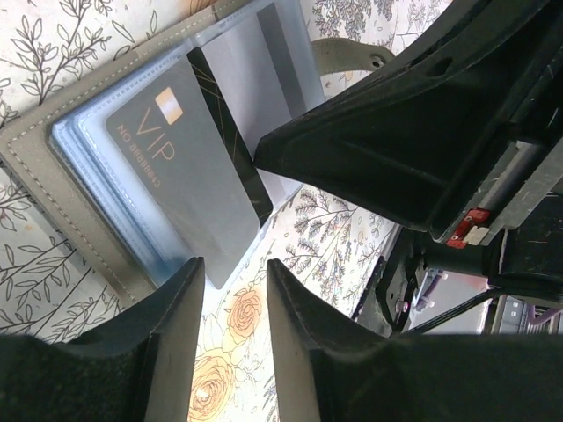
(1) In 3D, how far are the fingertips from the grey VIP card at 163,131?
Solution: 0.057 m, roughly.
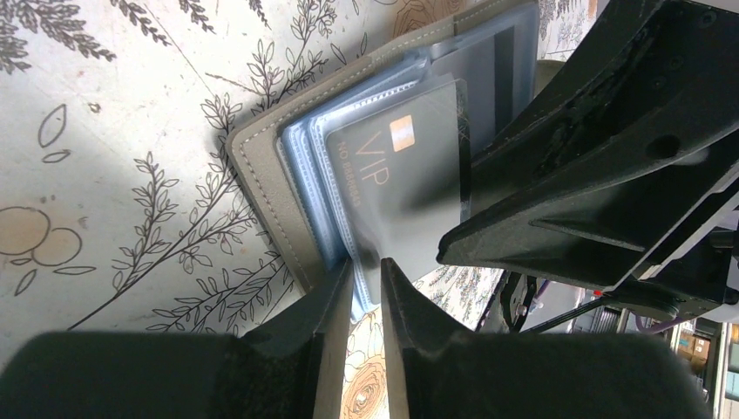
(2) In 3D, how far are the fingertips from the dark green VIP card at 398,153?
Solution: 0.045 m, roughly.
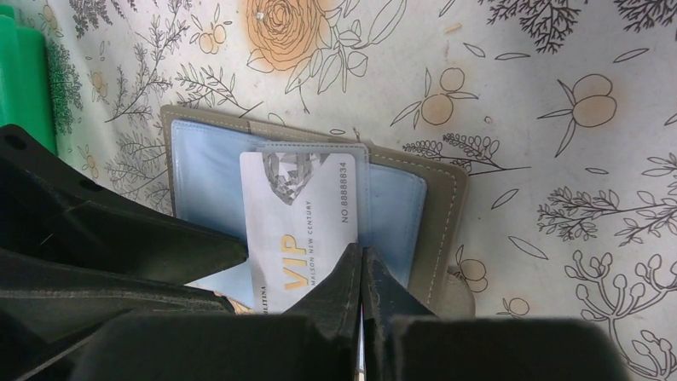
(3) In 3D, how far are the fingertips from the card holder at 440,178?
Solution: 0.043 m, roughly.
